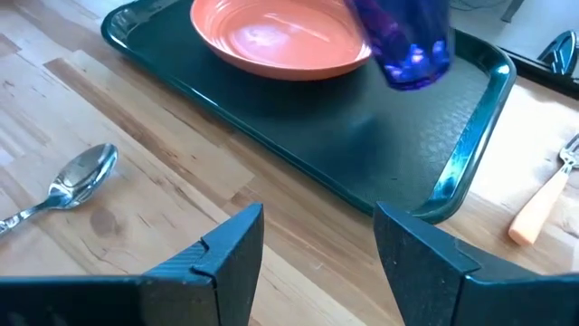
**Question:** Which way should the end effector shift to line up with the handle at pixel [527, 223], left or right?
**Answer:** right

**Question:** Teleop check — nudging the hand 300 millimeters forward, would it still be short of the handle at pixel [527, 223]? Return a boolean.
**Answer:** false

